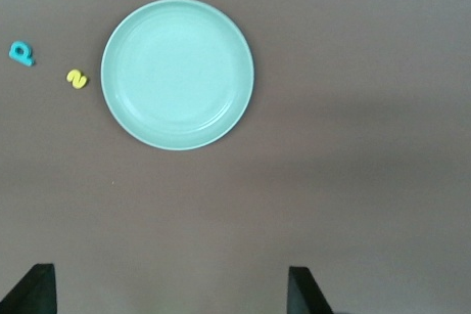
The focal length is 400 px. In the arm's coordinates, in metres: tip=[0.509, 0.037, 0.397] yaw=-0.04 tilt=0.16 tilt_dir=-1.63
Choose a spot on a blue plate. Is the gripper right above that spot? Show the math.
Blue plate: at (177, 63)
Spot straight below the gripper: (191, 97)
Gap right in the image ≈ -0.018 m
Gap up in the image ≈ 0.045 m
Image right, in the arm's axes = (cos(yaw), sin(yaw)) = (cos(-0.04), sin(-0.04)) = (0.999, -0.040)
Image up, in the arm's axes = (-sin(yaw), cos(yaw)) = (0.040, 0.999)
Move = gap right × image right + gap up × image up = -0.018 × (0.999, -0.040) + 0.045 × (0.040, 0.999) = (-0.016, 0.046) m
New position = tip + move = (0.509, 0.037) + (-0.016, 0.046) = (0.493, 0.083) m
Length of the move = √((-0.016)² + 0.046²) = 0.049 m
Lined up (within 0.02 m)? 0.049 ≥ 0.02, so no
